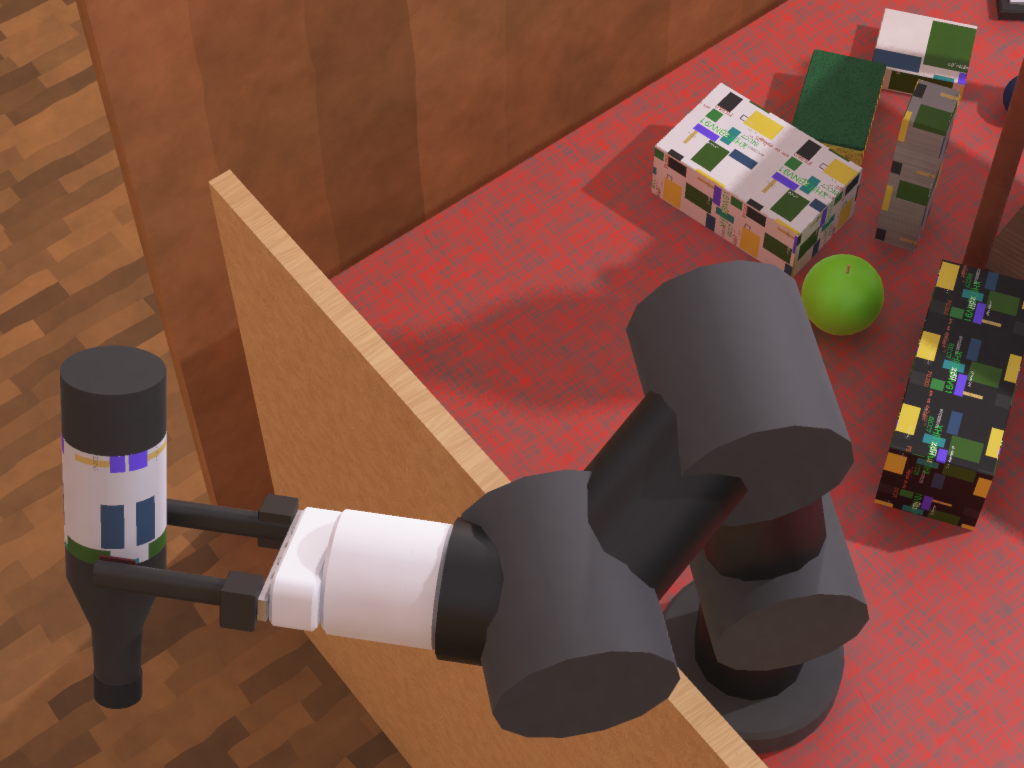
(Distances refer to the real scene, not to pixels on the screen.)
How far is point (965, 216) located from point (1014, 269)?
0.076 metres

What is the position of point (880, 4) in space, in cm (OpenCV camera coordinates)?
(35.4, -36.4, 194.0)

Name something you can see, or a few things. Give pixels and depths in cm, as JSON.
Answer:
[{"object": "box", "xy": [917, 164], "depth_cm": 168.5}]

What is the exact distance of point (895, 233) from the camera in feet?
5.796

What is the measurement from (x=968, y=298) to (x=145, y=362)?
75.4 centimetres

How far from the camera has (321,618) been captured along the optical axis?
1.177 meters

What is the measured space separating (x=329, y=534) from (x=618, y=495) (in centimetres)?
17.7

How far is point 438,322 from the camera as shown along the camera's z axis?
1.741 meters

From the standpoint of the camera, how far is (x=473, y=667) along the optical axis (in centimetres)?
171.6

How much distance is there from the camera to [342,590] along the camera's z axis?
1.164 meters

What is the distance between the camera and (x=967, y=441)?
1569 mm

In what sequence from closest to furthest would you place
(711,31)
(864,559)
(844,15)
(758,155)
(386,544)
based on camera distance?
1. (386,544)
2. (864,559)
3. (758,155)
4. (844,15)
5. (711,31)

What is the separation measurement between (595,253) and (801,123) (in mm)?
222

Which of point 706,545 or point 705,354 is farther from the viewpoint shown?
point 706,545

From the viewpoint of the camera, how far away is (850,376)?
1707 mm

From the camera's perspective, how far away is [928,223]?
1.795 m

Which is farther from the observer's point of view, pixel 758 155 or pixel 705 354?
pixel 758 155

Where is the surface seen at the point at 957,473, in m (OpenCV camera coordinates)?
(0.345, 0.069, 1.566)
